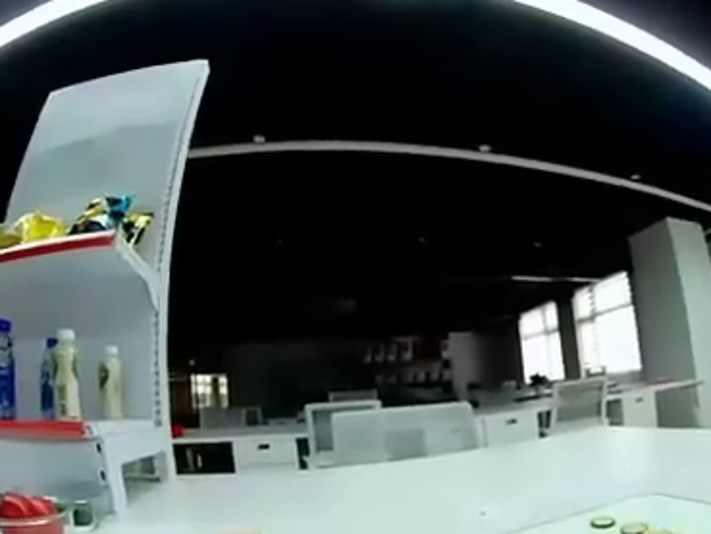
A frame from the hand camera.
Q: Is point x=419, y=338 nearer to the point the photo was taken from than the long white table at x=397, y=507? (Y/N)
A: N
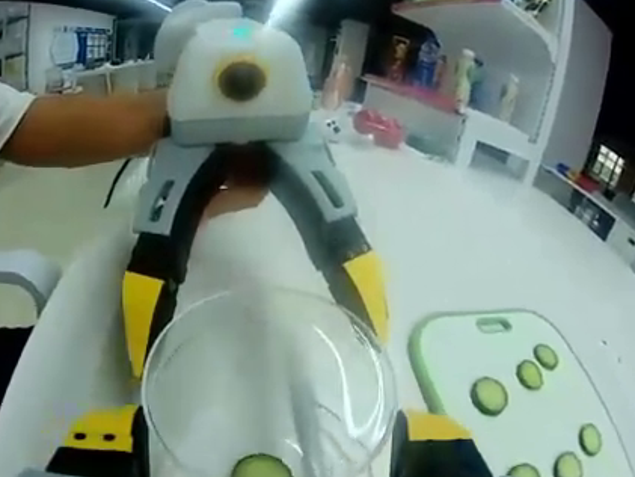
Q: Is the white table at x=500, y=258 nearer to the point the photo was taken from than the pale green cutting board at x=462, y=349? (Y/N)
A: N
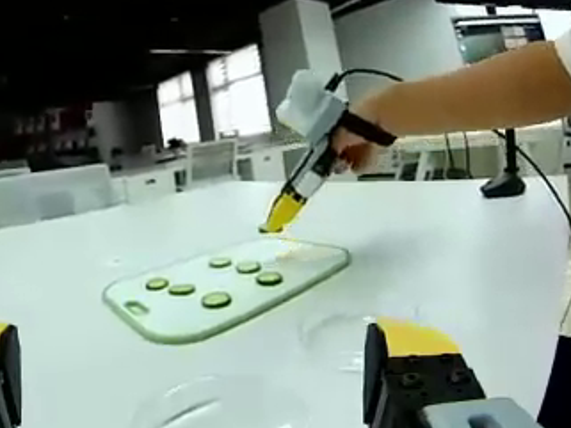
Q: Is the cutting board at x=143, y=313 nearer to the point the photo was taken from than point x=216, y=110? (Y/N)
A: Y
